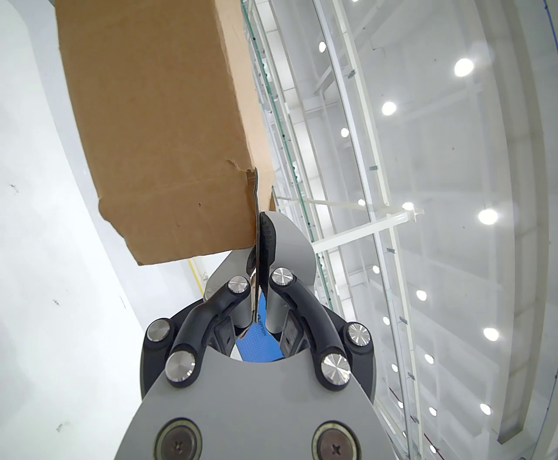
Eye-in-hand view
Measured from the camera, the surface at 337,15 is 334 centimetres away.
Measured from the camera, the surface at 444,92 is 251 centimetres away.
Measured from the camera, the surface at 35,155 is 32 centimetres away.
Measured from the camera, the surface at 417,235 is 355 centimetres away.
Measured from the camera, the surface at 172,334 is 7 centimetres away.
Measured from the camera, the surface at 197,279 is 276 centimetres away.
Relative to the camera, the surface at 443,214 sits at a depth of 303 centimetres.
